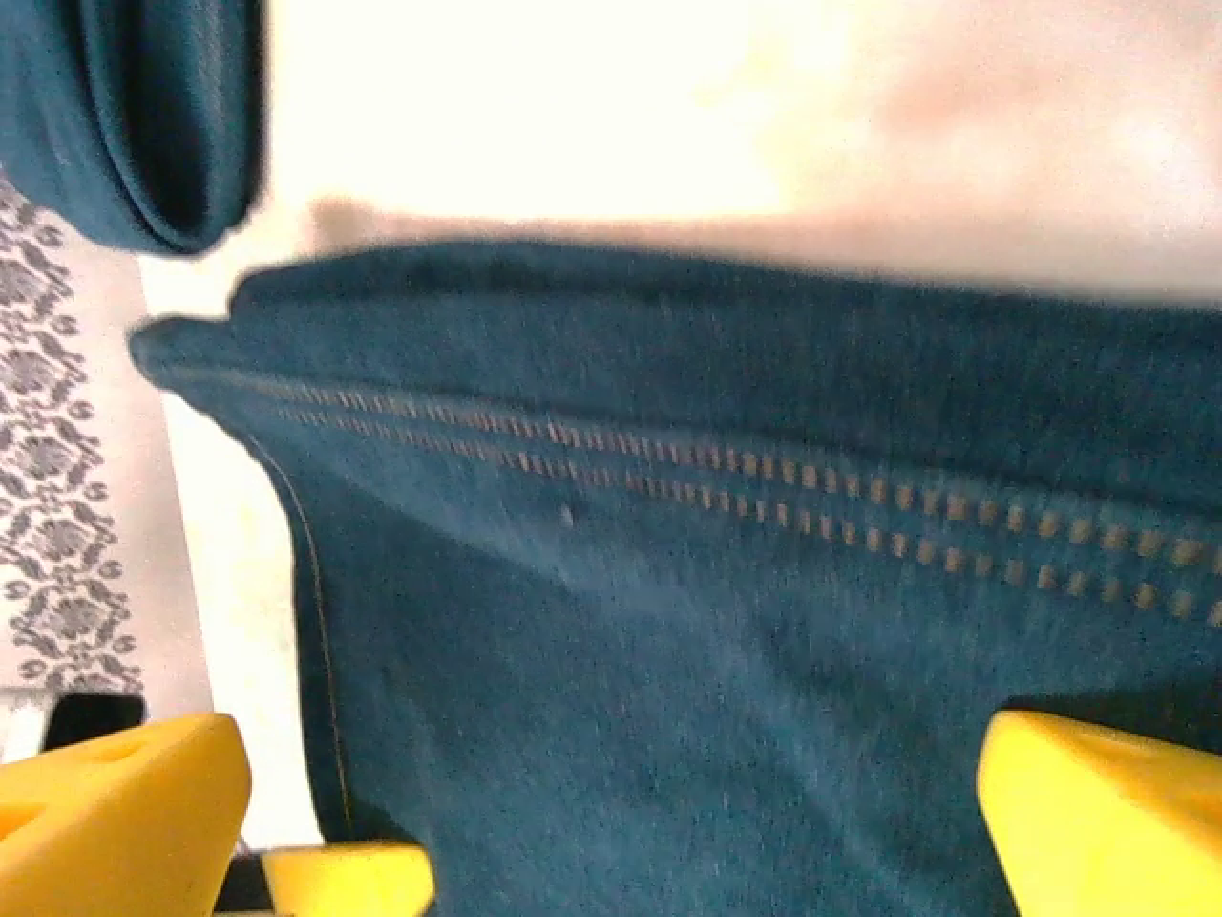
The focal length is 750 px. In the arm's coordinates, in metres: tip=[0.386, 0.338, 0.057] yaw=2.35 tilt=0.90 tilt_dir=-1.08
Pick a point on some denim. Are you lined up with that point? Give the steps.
Denim: at (690, 554)
Going straight down, the gripper lands at: (800, 659)
Gap right in the picture: about -0.023 m
Gap up in the picture: about 0.011 m
Picture right, in the arm's axes = (cos(yaw), sin(yaw)) = (cos(2.35), sin(2.35)) = (-0.703, 0.711)
Picture up, in the arm's axes = (-sin(yaw), cos(yaw)) = (-0.711, -0.703)
Move = gap right * picture right + gap up * picture up = -0.023 * (-0.703, 0.711) + 0.011 * (-0.711, -0.703) = (0.008, -0.024) m
Goal = tip + move = (0.386, 0.338) + (0.008, -0.024) = (0.394, 0.314) m
Distance to move = sqrt(0.008^2 + (-0.024)^2) = 0.025 m
Lined up (within 0.02 m)? 0.025 >= 0.02, so no
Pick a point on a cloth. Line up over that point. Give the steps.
Cloth: at (128, 100)
Going straight down, the gripper lands at: (800, 659)
Gap right in the picture: about -0.259 m
Gap up in the picture: about 0.122 m
Picture right, in the arm's axes = (cos(yaw), sin(yaw)) = (cos(2.35), sin(2.35)) = (-0.703, 0.711)
Picture up, in the arm's axes = (-sin(yaw), cos(yaw)) = (-0.711, -0.703)
Move = gap right * picture right + gap up * picture up = -0.259 * (-0.703, 0.711) + 0.122 * (-0.711, -0.703) = (0.095, -0.270) m
Goal = tip + move = (0.386, 0.338) + (0.095, -0.270) = (0.481, 0.068) m
Distance to move = sqrt(0.095^2 + (-0.270)^2) = 0.286 m
Already lined up (within 0.02 m)? 0.286 >= 0.02, so no
